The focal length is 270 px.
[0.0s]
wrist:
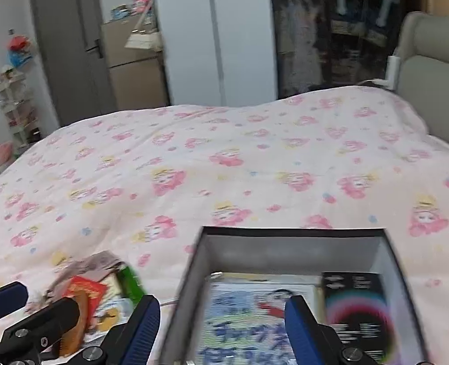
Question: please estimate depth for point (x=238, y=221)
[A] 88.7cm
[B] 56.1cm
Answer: B

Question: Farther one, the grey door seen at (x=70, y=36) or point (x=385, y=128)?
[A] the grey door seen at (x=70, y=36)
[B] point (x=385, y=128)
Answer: A

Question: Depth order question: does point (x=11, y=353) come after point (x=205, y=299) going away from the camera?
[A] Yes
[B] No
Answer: B

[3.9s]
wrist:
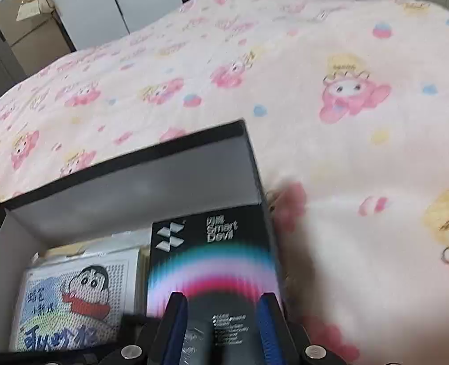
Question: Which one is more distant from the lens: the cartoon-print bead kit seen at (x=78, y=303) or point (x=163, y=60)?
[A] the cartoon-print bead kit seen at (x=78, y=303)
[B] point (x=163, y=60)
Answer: B

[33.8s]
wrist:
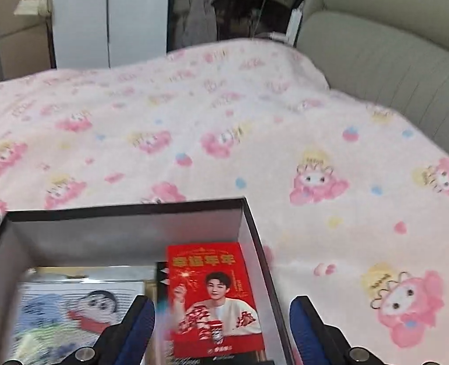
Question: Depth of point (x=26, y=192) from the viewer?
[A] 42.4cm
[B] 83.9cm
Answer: A

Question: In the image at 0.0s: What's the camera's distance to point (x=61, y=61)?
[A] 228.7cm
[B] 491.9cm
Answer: A

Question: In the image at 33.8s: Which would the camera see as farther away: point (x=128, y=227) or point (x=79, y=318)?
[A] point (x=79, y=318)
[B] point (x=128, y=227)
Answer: B

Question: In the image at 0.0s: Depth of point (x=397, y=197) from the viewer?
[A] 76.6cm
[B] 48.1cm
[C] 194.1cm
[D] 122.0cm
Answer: B

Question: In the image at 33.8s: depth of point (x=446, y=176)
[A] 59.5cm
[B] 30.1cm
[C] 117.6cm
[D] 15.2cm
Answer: B

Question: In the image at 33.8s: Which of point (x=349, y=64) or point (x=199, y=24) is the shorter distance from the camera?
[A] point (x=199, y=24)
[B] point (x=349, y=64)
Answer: B

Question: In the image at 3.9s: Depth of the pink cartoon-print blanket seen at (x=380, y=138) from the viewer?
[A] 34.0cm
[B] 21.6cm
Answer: B

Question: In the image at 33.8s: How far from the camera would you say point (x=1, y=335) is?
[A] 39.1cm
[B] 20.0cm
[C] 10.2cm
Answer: B

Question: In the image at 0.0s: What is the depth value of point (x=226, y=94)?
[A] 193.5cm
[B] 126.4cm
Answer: A

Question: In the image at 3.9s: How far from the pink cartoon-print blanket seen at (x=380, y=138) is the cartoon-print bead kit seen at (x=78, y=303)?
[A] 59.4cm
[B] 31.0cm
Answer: B

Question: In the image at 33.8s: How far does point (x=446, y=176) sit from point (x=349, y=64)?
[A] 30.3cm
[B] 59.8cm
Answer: B

